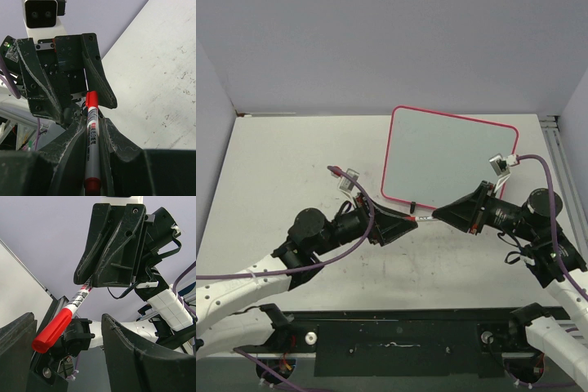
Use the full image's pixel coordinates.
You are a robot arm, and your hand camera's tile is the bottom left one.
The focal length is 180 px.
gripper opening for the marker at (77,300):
0.5 inches
